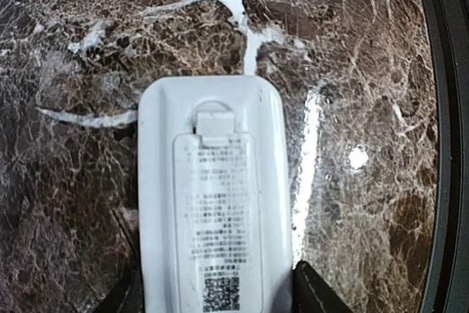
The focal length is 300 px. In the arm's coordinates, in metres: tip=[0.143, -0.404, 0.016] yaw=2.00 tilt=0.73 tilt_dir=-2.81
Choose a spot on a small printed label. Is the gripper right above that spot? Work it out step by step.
Small printed label: pixel (217, 219)
Where the gripper would land: (220, 278)
Error right in the image ~ -0.002 m
Error up in the image ~ 0.022 m
Image right, in the arm's axes = (cos(yaw), sin(yaw)) = (cos(2.00), sin(2.00)) = (-0.416, 0.909)
Image up, in the arm's axes = (-sin(yaw), cos(yaw)) = (-0.909, -0.416)
Move = error right * image right + error up * image up = -0.002 * (-0.416, 0.909) + 0.022 * (-0.909, -0.416) = (-0.019, -0.011) m
Goal = tip + move = (0.143, -0.404) + (-0.019, -0.011) = (0.124, -0.415) m
Distance to move = sqrt((-0.019)**2 + (-0.011)**2) = 0.022 m
Lined up (within 0.02 m)? 0.022 >= 0.02, so no
